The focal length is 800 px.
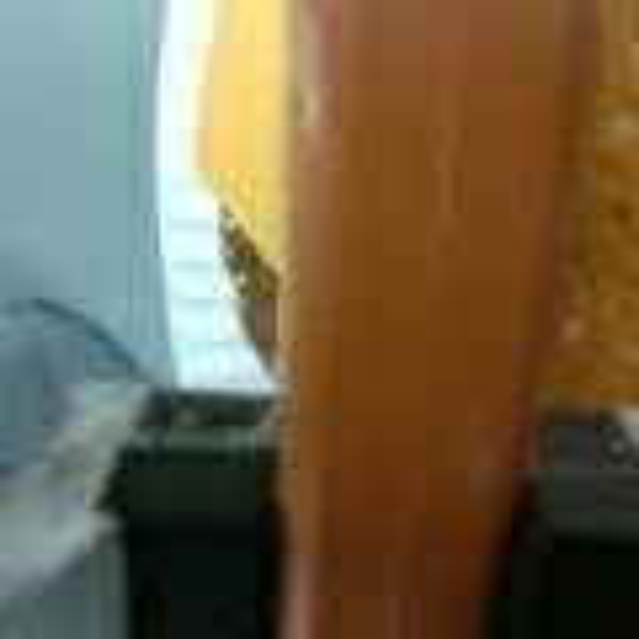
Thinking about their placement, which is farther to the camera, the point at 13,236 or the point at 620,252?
the point at 13,236

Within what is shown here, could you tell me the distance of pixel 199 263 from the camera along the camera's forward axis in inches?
6.94

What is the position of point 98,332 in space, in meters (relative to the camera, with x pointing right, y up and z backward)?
(-0.078, 0.004, -0.256)

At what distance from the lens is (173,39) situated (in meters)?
0.160

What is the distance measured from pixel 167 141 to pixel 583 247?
4.02 inches

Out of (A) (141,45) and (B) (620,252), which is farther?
(A) (141,45)

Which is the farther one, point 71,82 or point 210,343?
point 71,82

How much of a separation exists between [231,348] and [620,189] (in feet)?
0.336

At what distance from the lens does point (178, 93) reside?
16.4 centimetres

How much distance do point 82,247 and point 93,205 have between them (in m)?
0.017

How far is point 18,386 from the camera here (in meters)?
0.299

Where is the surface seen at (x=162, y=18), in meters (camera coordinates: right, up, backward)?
(-0.045, 0.081, -0.202)

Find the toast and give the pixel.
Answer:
(609, 242)

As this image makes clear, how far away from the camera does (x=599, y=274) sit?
0.324 ft

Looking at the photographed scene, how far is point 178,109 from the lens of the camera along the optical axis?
6.54 inches

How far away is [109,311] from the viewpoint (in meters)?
0.249

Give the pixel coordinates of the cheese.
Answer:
[247, 119]

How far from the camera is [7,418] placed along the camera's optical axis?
12.05 inches

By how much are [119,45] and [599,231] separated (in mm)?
163
